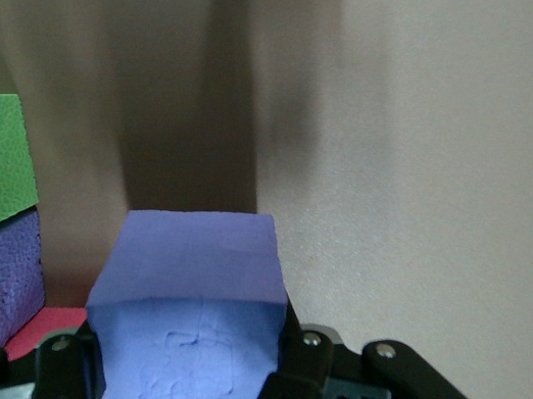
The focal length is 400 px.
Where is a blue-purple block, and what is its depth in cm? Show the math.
Position in the image: (187, 302)
Opposite edges: (87, 305), (286, 305)
Size in the image = 286 - 87 = 199 px
Actual size: about 5.8 cm
Depth = focal length * actual size / size in the image = 400 * 5.8 / 199 = 11.7 cm
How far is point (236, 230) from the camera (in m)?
0.155
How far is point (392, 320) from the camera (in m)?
0.212
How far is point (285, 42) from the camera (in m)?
0.194
